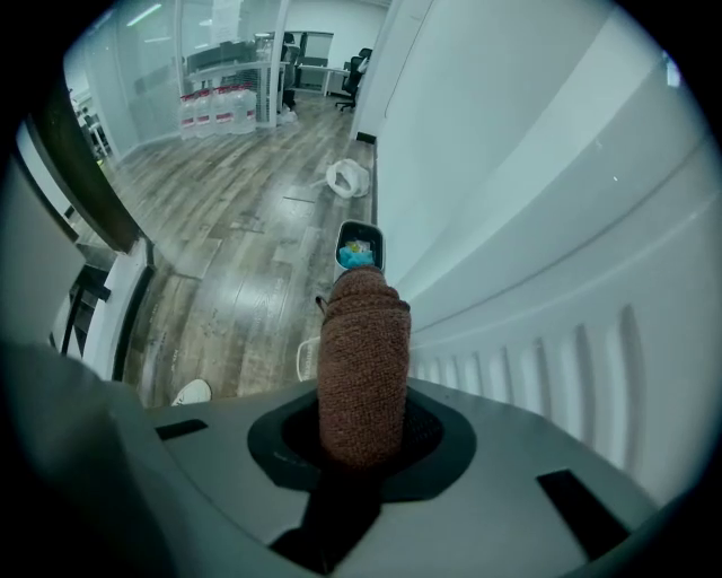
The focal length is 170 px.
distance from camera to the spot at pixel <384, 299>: 2.9 inches
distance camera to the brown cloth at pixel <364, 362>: 2.5 inches
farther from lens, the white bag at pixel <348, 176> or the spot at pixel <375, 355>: the white bag at pixel <348, 176>
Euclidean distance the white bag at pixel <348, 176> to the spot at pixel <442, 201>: 38.3 inches
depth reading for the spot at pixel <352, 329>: 2.6 inches
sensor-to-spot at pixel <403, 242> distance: 19.2 inches
